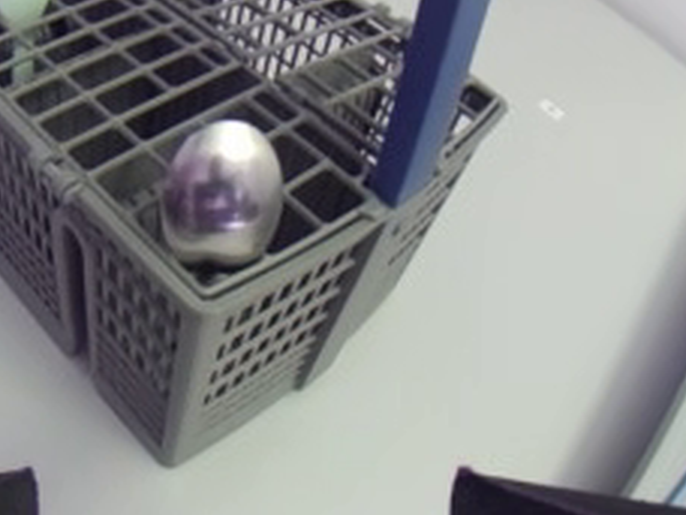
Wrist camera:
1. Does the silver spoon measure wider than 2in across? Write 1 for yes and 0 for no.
0
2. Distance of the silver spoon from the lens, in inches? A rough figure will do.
6
